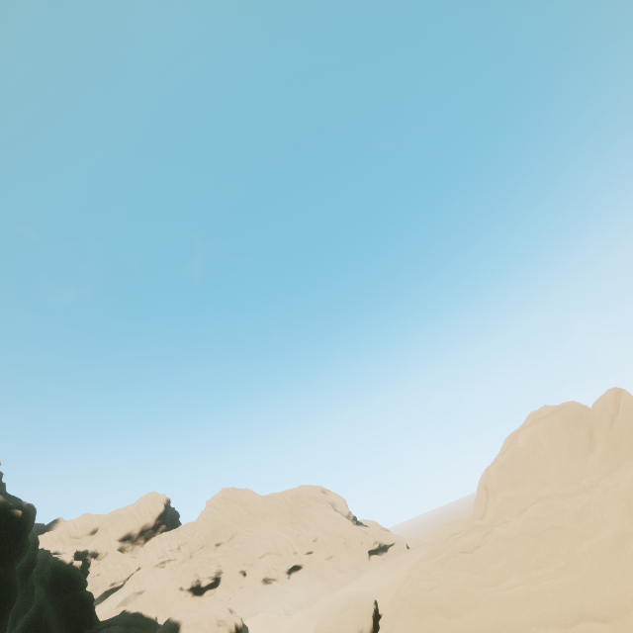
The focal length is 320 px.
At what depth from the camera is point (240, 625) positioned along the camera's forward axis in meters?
28.0

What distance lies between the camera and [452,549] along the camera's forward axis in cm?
1716

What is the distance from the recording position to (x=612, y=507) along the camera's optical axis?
1212 centimetres

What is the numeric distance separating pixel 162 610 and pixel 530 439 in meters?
69.4

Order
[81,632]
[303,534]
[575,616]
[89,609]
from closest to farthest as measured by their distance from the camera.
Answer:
[575,616]
[81,632]
[89,609]
[303,534]

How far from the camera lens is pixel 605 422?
15.0 metres

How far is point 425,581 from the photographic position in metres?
15.6

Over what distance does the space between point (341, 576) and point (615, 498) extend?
55545 mm

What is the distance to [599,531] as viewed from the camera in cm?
1217

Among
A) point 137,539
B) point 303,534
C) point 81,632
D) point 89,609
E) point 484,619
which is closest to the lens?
point 484,619

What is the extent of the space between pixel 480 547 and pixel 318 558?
5299cm

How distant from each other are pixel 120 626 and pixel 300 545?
3260 centimetres

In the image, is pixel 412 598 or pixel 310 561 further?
pixel 310 561

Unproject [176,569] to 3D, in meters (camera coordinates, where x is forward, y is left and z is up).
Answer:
(62.50, 27.64, -49.90)

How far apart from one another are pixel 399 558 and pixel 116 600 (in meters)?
49.7

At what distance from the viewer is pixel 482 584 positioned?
1402 centimetres

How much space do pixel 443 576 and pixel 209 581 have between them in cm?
6205

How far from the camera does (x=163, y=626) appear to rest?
1119 inches

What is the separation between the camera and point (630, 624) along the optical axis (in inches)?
397

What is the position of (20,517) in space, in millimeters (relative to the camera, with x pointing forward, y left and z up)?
(24312, 22755, -15461)

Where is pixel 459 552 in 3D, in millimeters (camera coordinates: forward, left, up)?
(16625, -7507, -12391)

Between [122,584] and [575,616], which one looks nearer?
[575,616]

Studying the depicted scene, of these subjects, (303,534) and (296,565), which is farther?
(303,534)
